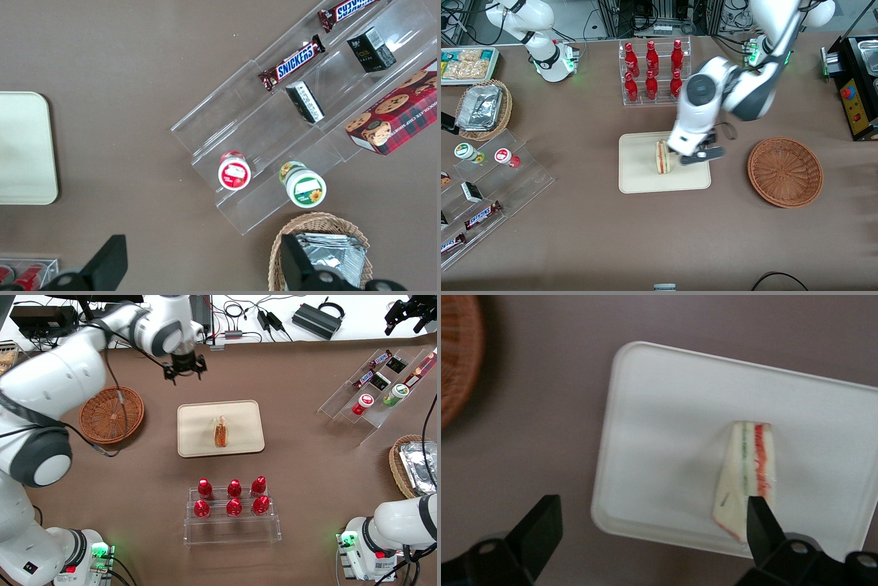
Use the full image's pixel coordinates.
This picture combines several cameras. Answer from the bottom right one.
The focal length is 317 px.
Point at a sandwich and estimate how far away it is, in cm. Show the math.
Position in the image: (747, 473)
Endpoints: (737, 539), (755, 422)
Apparent size = sqrt((755 - 737)^2 + (539 - 422)^2) = 118 px
Actual size ≈ 14.3 cm
Distance from the camera = focal length * actual size / apparent size = 317 * 14.3 / 118 = 38.4 cm
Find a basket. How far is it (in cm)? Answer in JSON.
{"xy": [442, 337], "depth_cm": 38.6}
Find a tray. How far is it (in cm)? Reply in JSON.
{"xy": [663, 410], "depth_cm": 41.3}
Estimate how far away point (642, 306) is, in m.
0.393
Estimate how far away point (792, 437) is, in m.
0.418
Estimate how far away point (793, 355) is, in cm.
40.0
